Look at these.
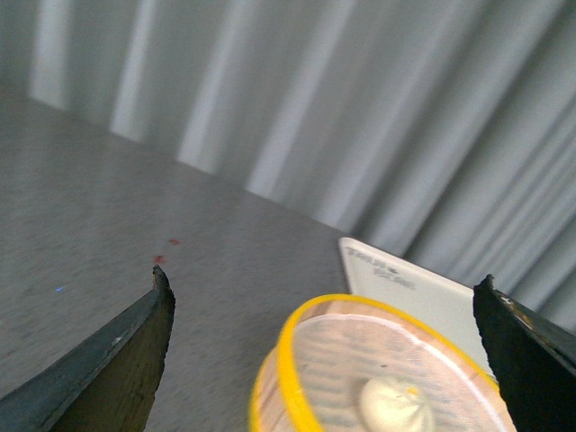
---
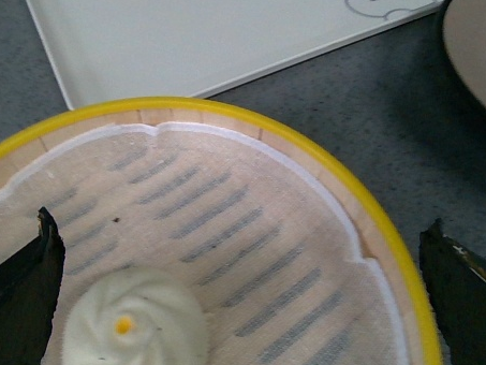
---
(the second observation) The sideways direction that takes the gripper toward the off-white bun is left.
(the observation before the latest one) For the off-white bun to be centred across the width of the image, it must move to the left.
